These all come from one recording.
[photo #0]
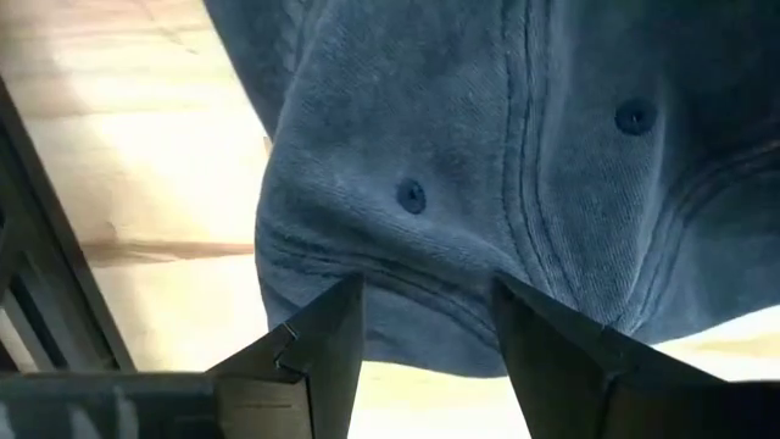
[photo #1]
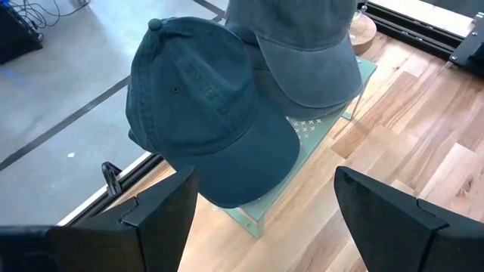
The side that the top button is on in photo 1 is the left.
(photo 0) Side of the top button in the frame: right.
